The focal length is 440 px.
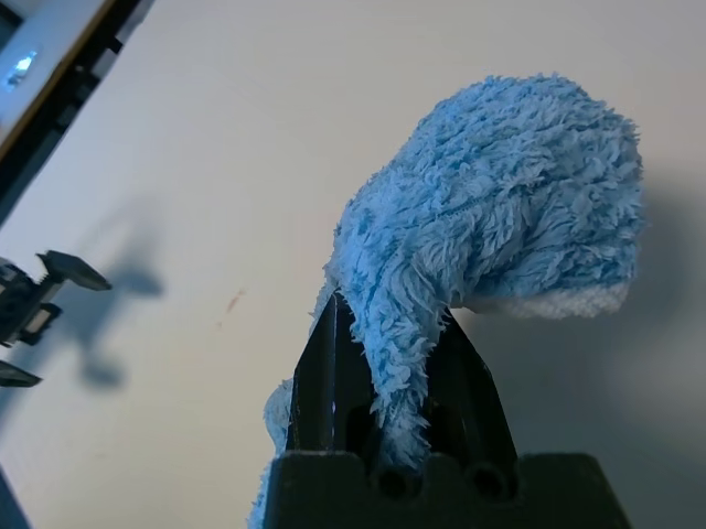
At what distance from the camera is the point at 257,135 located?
43.2cm

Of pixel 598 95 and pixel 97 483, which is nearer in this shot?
pixel 598 95

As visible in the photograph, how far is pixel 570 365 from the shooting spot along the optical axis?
0.178 meters

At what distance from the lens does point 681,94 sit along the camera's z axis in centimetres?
20.5

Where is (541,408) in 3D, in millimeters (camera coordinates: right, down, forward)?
(79, 59, 176)

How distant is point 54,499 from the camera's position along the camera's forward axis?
13.31 inches

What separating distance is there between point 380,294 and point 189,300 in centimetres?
31.8

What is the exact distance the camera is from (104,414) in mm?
359

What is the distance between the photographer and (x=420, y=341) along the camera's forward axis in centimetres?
8.0

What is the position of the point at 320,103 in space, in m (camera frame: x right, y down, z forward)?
(-0.024, -0.146, 0.390)

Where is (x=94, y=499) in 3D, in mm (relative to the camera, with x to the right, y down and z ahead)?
(-185, 172, 314)

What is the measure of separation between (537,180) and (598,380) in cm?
11.9

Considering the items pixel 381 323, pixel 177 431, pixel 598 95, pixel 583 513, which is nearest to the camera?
pixel 583 513

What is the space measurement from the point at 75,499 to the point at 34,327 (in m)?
0.142

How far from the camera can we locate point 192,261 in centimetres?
39.3

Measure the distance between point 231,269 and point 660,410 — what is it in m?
0.291

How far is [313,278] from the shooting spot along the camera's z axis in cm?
29.2

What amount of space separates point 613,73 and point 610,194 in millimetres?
184

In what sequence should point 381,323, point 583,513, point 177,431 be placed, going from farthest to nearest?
1. point 177,431
2. point 381,323
3. point 583,513

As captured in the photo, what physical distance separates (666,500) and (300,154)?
0.320 metres

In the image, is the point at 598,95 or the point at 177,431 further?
the point at 177,431

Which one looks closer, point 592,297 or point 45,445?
point 592,297

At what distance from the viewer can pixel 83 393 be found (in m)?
0.390
